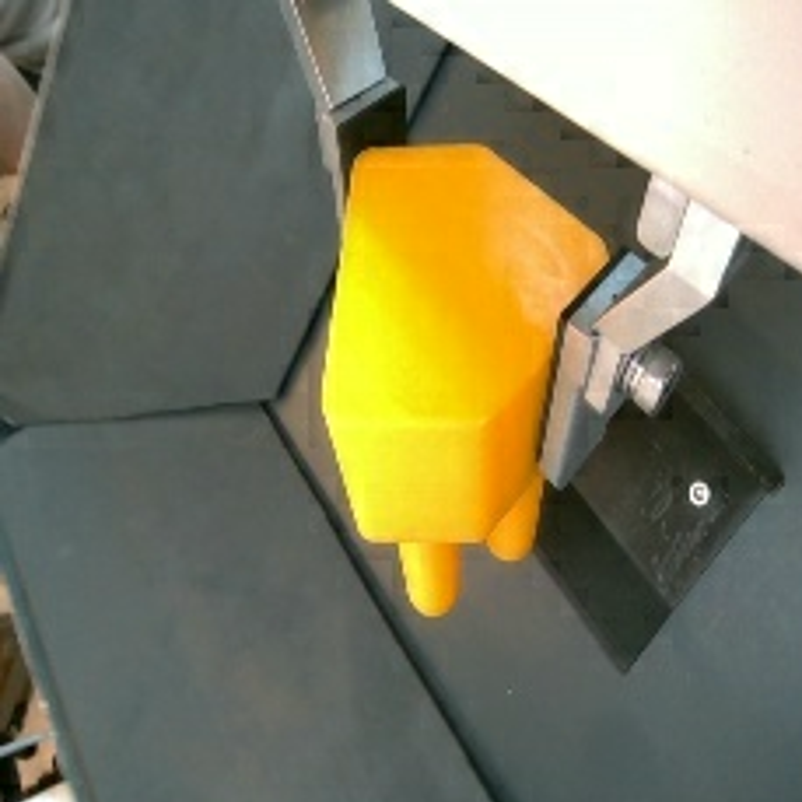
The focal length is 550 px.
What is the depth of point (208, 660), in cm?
37.5
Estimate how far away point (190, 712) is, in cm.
36.1
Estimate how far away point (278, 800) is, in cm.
34.3
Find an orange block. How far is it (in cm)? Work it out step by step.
Location: (457, 278)
Edge pixels: (326, 358), (543, 397)
Apparent span = √((543 - 326)² + (397 - 358)²) = 220 px
True span ≈ 4.3 cm
Distance from the camera = focal length · true span / apparent span = 550 · 4.3 / 220 = 10.8 cm
